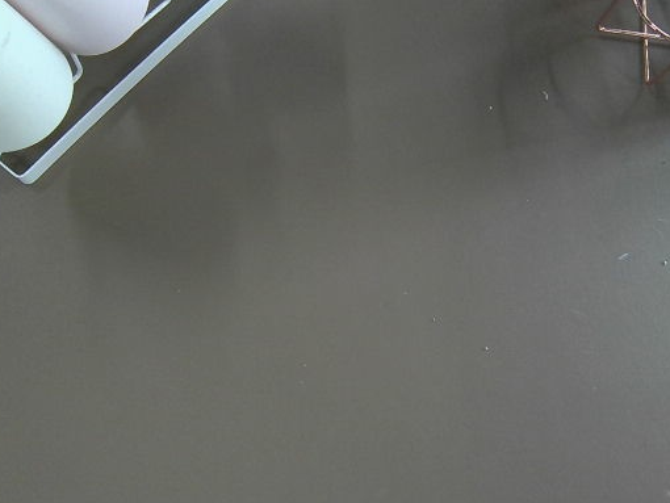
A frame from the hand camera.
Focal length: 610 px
Operator: How far does the spot at [364, 99] lie from the point of view of this shot?
[1] 46 cm [2] 94 cm [3] 190 cm [4] 23 cm
Robot: [1]
Operator: Depth to the spot at [293, 374], please.
[1] 15 cm [2] 69 cm [3] 25 cm [4] 41 cm
Robot: [4]
Operator: Give me the range from the camera to the spot at [354, 84].
[1] 46 cm [2] 13 cm [3] 25 cm
Robot: [1]
Operator: How far into the scene is the spot at [241, 272], counting from the camera?
[1] 27 cm [2] 17 cm [3] 67 cm [4] 43 cm
Robot: [4]
Operator: How far is the spot at [536, 229] from me, looking through this camera?
[1] 26 cm [2] 45 cm
Robot: [2]
Operator: What's the length of the vector from the spot at [365, 53] to the spot at [536, 229]?
[1] 12 cm [2] 7 cm [3] 5 cm [4] 19 cm
Robot: [4]
